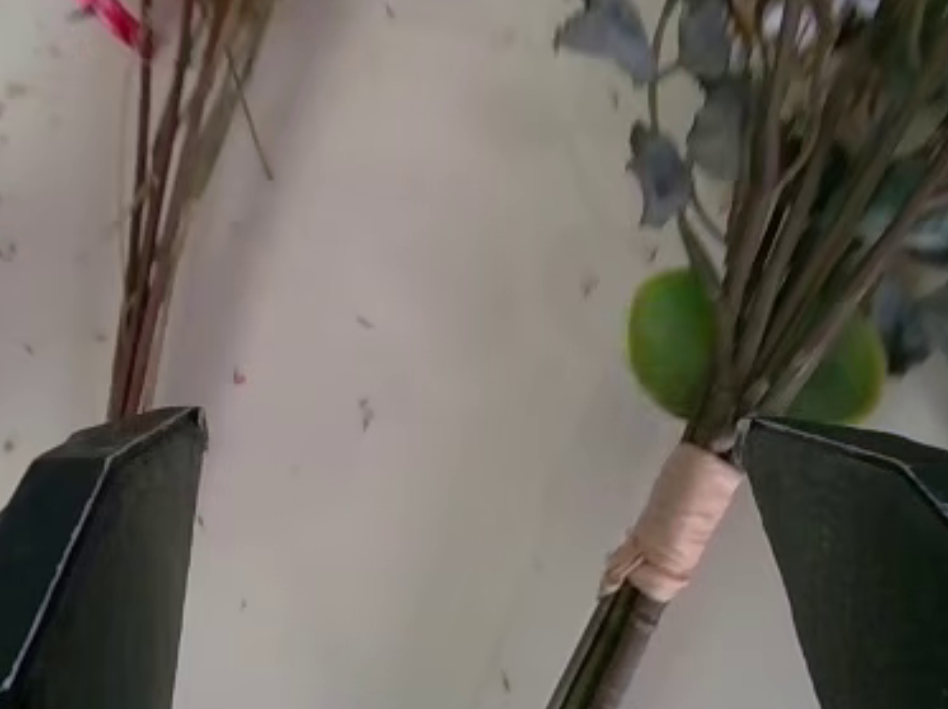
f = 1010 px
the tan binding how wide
1 centimeter

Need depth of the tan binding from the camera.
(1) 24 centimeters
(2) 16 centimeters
2

